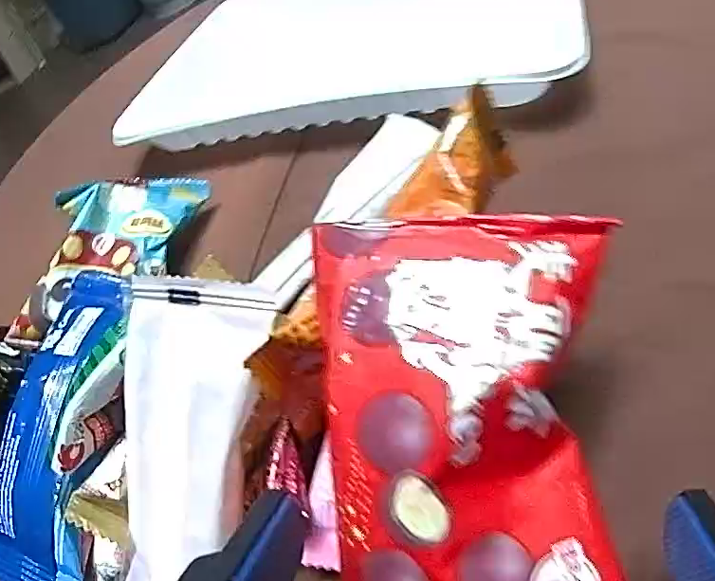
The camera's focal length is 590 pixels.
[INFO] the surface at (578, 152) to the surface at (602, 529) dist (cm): 17
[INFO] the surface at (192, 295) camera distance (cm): 17
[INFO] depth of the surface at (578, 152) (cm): 23
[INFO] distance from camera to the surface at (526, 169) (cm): 24
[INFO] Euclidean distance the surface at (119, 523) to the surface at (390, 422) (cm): 10
